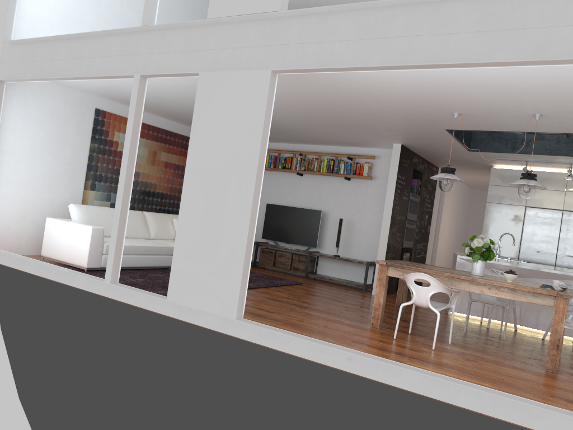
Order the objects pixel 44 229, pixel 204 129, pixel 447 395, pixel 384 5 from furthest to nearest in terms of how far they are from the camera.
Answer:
pixel 44 229 → pixel 204 129 → pixel 384 5 → pixel 447 395

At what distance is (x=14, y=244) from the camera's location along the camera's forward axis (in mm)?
6892

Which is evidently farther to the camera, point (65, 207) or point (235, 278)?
point (65, 207)

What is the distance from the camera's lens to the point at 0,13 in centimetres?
765

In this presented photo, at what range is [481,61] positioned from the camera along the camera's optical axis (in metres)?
3.26

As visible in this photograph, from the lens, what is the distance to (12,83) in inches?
260

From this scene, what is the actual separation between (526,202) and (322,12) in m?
6.03

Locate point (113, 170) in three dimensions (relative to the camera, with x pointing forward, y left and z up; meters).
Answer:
(8.14, 2.84, 0.73)

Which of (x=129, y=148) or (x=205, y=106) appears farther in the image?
(x=129, y=148)

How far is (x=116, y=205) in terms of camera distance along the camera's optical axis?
195 inches

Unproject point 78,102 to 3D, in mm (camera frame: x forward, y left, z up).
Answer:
(7465, 3136, 1696)

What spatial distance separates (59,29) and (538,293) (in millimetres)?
6978

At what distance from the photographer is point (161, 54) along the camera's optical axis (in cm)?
492

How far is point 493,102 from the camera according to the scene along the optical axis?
5.01 m

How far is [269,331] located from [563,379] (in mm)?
2626

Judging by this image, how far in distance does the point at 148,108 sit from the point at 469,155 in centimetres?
541

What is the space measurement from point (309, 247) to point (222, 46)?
17.5 feet

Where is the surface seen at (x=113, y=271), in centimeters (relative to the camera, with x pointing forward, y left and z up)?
(493, 172, -56)

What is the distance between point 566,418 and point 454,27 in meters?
2.62

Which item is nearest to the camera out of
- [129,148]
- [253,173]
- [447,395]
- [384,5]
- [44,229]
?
[447,395]

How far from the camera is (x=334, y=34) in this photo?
394 cm

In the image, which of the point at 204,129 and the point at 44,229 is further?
the point at 44,229

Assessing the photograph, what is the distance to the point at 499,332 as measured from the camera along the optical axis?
6.27 meters
